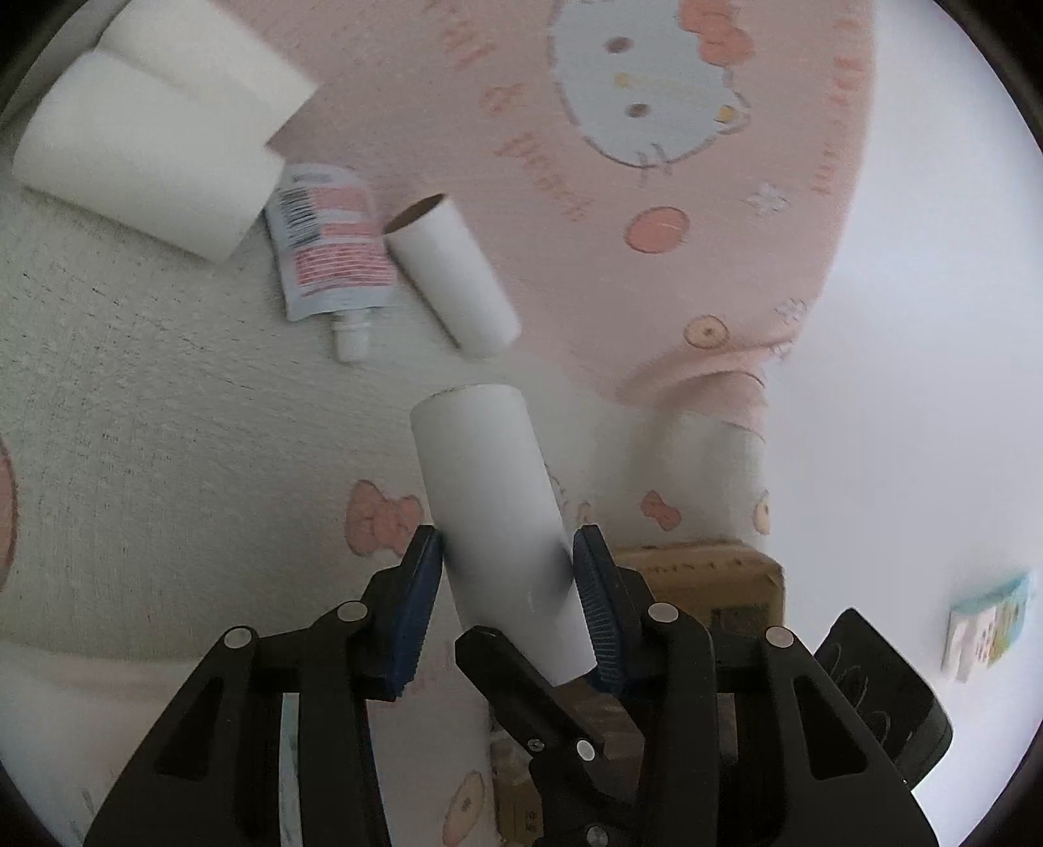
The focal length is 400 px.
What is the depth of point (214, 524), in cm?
10.3
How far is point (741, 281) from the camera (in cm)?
38.9
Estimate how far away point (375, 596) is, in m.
0.082
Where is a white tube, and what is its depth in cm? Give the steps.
Position in the image: (490, 495)
Opposite edges: (447, 552), (561, 522)
Apparent span = √((561 - 447)² + (552 - 522)²) = 118 px
True span ≈ 3.5 cm
Depth = focal length · true span / apparent span = 400 · 3.5 / 118 = 11.9 cm
